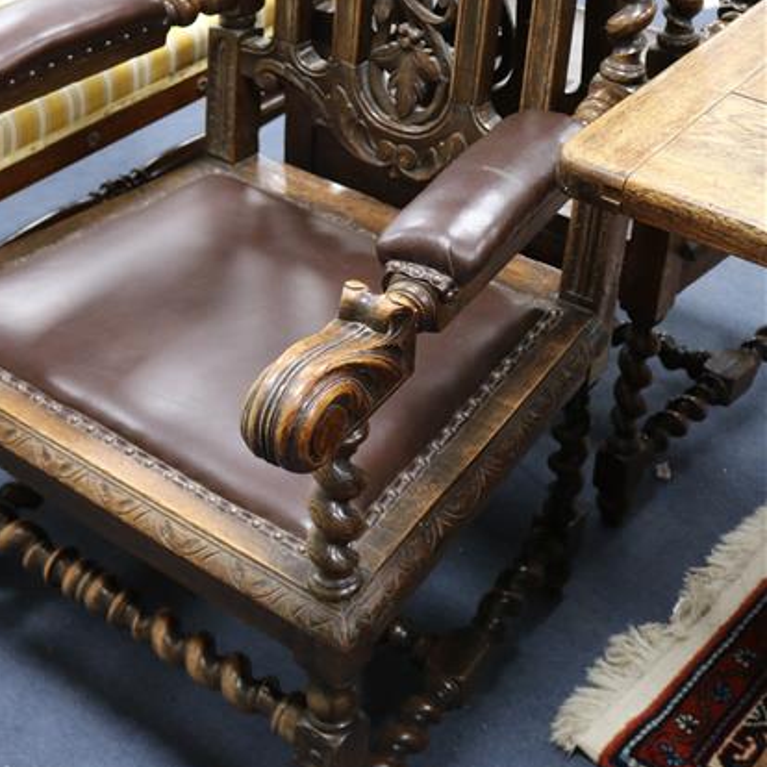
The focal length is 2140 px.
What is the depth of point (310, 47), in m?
2.006
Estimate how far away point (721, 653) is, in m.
2.005
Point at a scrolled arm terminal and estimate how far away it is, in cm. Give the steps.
Position in the image: (336, 377)
Edges: (258, 456), (423, 286)
Size in pixels = √((423 - 258)² + (456 - 286)²) = 237 px
Real size ≈ 16.8 cm
Depth = focal length × real size / size in pixels = 2140 × 16.8 / 237 = 151.7 cm
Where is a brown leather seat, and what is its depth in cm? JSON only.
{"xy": [213, 330], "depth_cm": 181.6}
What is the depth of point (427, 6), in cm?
190.7
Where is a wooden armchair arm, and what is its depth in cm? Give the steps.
Position in the image: (412, 297)
Edges: (264, 456), (564, 115)
Size in pixels = √((564 - 264)² + (456 - 115)²) = 454 px
Real size ≈ 33.5 cm
Depth = focal length × real size / size in pixels = 2140 × 33.5 / 454 = 157.9 cm
